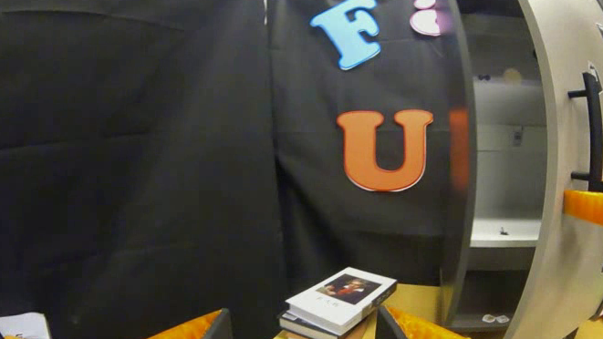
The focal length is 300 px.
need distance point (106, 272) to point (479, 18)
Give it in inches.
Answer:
Close to 49.3 inches.
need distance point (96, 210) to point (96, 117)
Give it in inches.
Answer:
Close to 10.2 inches.
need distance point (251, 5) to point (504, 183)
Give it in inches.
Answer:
Close to 40.8 inches.
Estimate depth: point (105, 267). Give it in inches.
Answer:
Around 23.0 inches.
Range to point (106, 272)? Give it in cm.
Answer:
About 58.5 centimetres from the camera.
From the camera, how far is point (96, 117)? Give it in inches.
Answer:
I'd estimate 22.4 inches.
